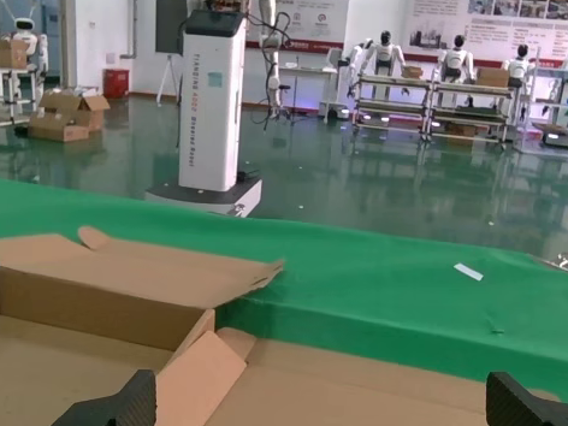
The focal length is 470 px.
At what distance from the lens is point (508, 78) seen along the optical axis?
5365 millimetres

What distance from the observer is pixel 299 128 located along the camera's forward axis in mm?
5785

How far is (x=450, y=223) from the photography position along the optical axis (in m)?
3.202

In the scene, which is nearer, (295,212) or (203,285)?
(203,285)

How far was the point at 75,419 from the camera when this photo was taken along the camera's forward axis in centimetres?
12.3

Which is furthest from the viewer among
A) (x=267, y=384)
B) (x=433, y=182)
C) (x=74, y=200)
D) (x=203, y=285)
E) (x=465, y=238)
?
(x=433, y=182)

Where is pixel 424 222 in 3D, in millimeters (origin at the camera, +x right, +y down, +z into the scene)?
(939, 58, 3163)

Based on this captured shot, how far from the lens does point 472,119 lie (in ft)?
18.214

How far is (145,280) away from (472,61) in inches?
234.48

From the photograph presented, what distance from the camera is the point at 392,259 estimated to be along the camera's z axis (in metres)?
0.693

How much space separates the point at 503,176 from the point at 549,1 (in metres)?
2.894

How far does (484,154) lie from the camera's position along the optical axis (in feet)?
17.198

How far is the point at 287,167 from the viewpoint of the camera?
4.187 metres

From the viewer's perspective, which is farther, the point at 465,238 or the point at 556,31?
the point at 556,31

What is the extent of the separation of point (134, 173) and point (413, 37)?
422.4 centimetres

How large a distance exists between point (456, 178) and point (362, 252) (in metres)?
3.815

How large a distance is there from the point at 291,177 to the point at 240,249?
10.612ft

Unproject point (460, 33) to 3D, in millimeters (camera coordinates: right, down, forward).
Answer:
(2285, -2332, 5954)

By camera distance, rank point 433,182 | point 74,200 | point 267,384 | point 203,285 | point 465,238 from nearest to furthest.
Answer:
point 267,384, point 203,285, point 74,200, point 465,238, point 433,182

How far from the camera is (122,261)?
621 millimetres

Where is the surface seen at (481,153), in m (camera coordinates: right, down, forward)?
(2.246, -0.678, 5.299)

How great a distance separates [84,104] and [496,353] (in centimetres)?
510.3

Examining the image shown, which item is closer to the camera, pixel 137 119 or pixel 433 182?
pixel 433 182
